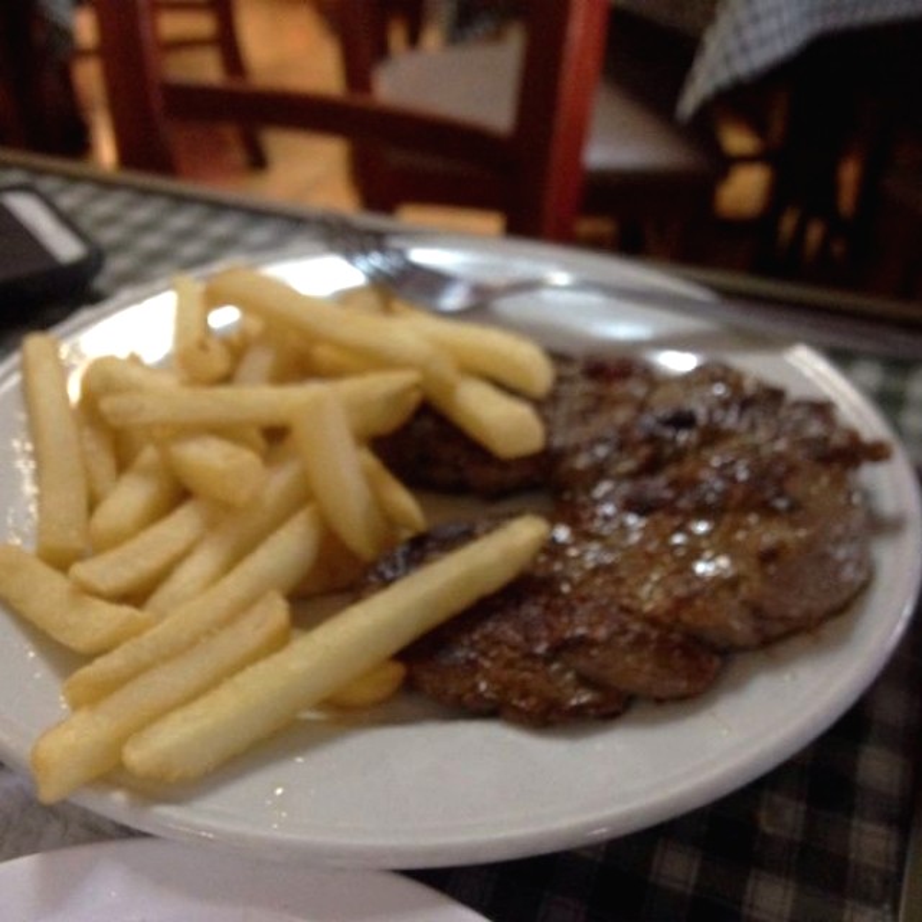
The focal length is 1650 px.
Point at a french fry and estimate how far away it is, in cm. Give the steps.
Position in the image: (327, 657)
Edges: (134, 772), (546, 525)
Apparent size = √((546 − 134)² + (772 − 525)²) = 480 px
Physical size ≈ 11.7 cm
Distance = focal length × physical size ÷ apparent size = 1650 × 11.7 ÷ 480 = 40.2 cm
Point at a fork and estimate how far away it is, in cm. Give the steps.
Position in the image: (453, 284)
Edges: (326, 241), (695, 304)
Apparent size = √((695 − 326)² + (304 − 241)²) = 374 px
Physical size ≈ 13.2 cm
Distance = focal length × physical size ÷ apparent size = 1650 × 13.2 ÷ 374 = 58.2 cm
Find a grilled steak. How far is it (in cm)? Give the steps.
Position in the image: (651, 542)
Edges: (414, 672), (855, 434)
Apparent size = √((855 − 414)² + (672 − 434)²) = 501 px
Physical size ≈ 13.3 cm
Distance = focal length × physical size ÷ apparent size = 1650 × 13.3 ÷ 501 = 43.8 cm
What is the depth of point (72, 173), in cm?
72.5
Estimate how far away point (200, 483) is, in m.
0.453
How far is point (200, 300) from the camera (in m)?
0.532
